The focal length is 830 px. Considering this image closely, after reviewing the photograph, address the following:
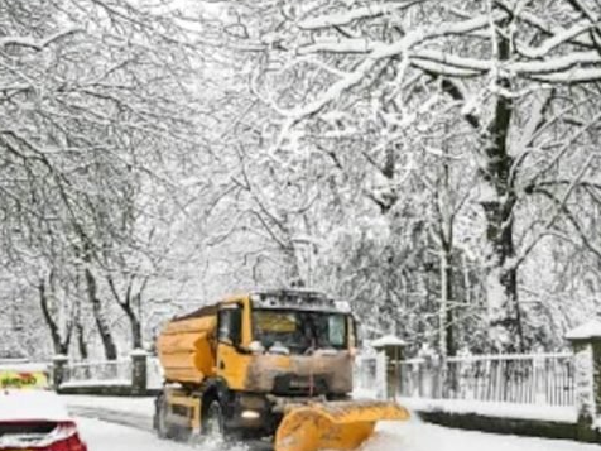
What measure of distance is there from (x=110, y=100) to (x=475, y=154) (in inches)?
328

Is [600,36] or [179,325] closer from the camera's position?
[600,36]

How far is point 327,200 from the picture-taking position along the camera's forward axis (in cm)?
2378

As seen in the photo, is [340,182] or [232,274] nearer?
[340,182]

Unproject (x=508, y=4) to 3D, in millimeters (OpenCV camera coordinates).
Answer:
(3027, -3217, 12212)

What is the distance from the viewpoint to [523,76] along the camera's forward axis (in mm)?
13330

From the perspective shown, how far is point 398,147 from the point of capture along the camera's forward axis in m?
17.3

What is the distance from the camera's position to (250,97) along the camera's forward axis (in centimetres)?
2173

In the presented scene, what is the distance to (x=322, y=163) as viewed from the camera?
848 inches

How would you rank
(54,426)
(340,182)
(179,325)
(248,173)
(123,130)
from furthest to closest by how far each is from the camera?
1. (248,173)
2. (340,182)
3. (179,325)
4. (123,130)
5. (54,426)

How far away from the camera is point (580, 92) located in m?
18.9

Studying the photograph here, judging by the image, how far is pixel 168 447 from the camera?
14787mm

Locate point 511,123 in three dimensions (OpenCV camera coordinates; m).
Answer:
(5.32, -2.57, 20.98)

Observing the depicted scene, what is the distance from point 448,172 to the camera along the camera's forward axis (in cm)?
2168

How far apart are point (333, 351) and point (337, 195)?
8858 mm

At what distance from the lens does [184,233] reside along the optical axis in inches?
1154

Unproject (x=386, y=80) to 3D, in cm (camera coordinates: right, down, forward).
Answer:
(148, -249, 1432)

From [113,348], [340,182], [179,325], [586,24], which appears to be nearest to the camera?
[586,24]

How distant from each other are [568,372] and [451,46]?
7831 mm

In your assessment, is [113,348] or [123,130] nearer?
[123,130]

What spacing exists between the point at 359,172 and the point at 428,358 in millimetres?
5832

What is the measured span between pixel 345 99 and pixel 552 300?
11.1 metres

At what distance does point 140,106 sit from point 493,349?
8909 mm
